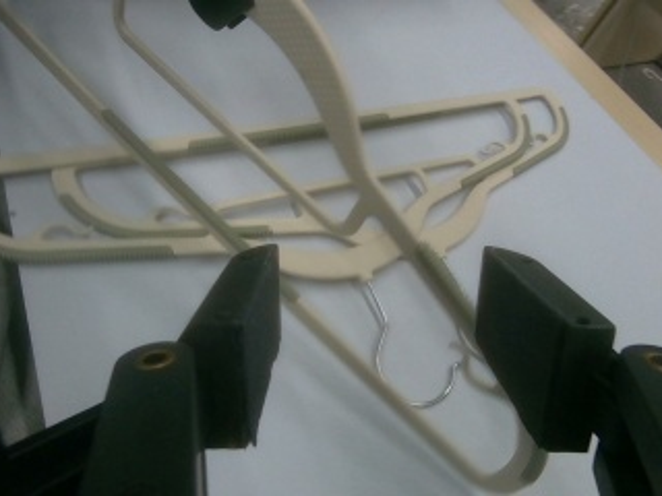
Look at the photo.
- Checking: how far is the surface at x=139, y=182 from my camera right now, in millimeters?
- Roughly 277 millimeters.
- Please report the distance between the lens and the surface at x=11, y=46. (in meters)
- Roughly 0.316 meters from the viewpoint.
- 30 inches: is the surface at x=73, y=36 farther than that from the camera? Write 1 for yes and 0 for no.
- 0
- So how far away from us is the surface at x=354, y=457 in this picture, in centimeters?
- It's about 22.0 centimeters away.
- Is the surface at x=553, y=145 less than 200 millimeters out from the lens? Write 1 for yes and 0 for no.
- 0
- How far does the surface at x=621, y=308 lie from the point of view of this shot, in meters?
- Approximately 0.305 meters.
